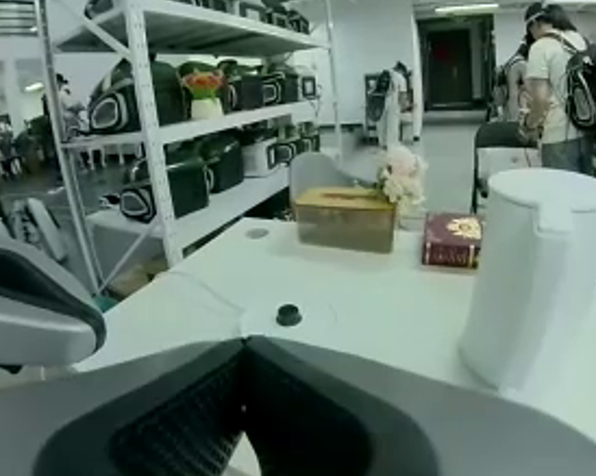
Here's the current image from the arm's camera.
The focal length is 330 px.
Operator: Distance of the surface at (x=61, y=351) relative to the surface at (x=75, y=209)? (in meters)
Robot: 1.397 m.
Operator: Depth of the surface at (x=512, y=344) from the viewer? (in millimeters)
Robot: 298 mm.
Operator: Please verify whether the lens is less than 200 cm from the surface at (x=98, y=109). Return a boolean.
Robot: True
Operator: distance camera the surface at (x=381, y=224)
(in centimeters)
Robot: 67.2 cm.
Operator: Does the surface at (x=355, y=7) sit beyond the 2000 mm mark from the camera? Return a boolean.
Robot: True
